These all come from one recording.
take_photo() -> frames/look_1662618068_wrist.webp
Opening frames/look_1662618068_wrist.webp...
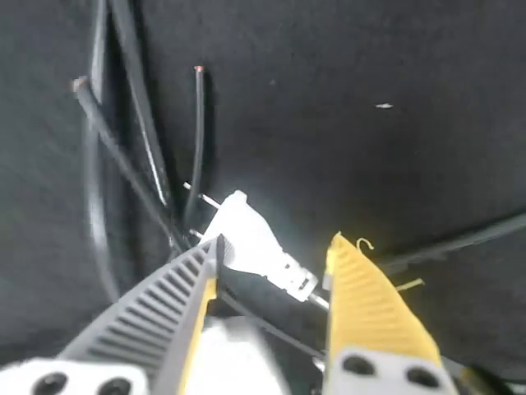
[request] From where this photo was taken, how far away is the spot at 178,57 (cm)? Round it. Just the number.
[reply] 13
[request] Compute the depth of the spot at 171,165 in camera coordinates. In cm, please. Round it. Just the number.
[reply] 14
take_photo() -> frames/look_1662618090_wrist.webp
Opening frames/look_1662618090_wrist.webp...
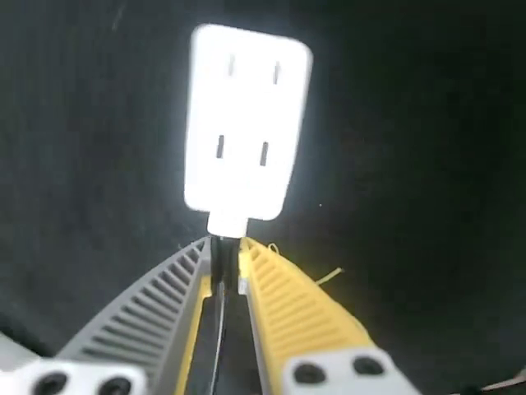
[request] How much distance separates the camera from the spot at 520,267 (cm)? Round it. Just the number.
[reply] 18
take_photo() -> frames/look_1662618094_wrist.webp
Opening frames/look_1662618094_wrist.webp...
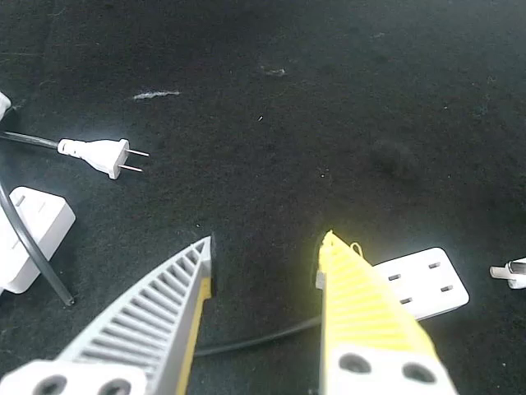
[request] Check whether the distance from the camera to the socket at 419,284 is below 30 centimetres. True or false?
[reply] True
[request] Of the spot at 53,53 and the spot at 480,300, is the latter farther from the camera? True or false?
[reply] False
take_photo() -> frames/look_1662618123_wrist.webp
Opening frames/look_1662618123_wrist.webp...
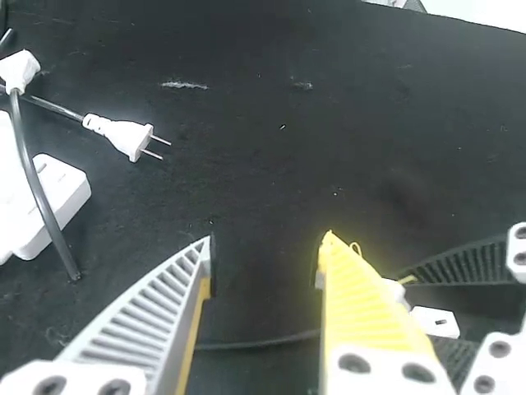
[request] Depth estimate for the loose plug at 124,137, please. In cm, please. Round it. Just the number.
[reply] 23
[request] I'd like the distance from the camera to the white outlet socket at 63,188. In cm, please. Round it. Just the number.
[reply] 19
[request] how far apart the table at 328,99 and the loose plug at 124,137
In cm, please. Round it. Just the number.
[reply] 17
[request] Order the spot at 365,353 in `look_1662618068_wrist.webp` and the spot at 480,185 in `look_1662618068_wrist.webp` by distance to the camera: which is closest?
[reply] spot at 365,353 in `look_1662618068_wrist.webp`
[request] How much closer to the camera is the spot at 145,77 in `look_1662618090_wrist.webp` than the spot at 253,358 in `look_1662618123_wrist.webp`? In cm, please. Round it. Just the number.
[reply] 4
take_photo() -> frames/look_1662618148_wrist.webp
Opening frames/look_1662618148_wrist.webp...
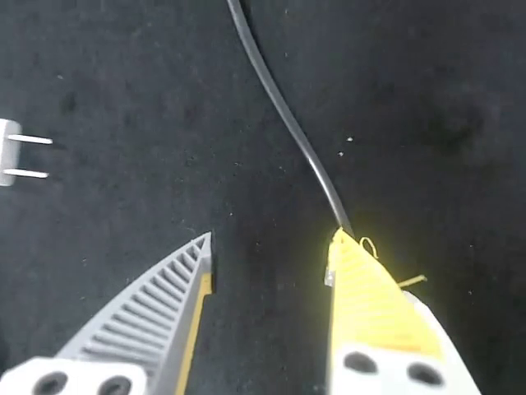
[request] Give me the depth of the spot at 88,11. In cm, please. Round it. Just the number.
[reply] 15
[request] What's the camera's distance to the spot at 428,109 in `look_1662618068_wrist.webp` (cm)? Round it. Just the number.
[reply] 13
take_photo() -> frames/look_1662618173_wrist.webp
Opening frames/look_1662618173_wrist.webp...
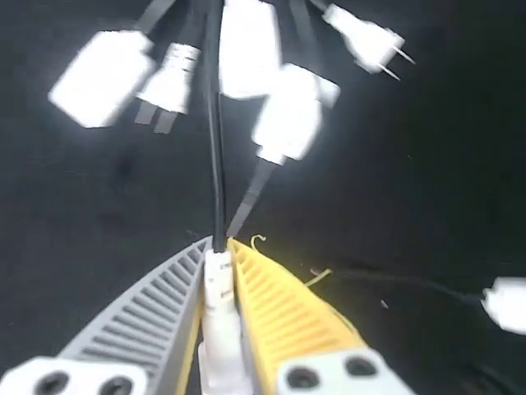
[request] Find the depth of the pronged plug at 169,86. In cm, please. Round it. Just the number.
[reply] 22
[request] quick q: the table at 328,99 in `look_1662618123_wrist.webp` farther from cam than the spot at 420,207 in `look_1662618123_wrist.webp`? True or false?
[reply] True
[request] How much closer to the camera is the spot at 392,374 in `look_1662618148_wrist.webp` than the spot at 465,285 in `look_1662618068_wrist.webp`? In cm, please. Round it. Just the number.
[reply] 10
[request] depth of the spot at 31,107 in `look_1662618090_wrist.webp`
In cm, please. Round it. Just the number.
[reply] 14
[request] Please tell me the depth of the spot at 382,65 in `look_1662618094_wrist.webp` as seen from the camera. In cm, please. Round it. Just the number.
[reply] 32
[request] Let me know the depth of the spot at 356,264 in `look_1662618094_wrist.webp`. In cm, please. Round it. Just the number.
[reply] 12
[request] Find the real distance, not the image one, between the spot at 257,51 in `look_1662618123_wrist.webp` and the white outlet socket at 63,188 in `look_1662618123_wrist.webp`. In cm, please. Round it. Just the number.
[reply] 21
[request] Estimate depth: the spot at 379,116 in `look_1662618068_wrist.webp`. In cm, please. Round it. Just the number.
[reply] 13
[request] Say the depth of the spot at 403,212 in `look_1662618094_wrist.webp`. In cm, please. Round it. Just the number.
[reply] 23
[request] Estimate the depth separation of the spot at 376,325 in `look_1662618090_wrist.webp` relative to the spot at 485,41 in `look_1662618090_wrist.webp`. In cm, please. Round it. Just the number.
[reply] 6
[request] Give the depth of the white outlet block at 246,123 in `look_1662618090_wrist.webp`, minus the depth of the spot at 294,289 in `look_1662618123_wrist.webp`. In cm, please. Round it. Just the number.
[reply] -10
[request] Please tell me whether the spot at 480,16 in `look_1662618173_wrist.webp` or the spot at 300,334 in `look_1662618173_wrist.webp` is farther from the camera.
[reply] spot at 480,16 in `look_1662618173_wrist.webp`
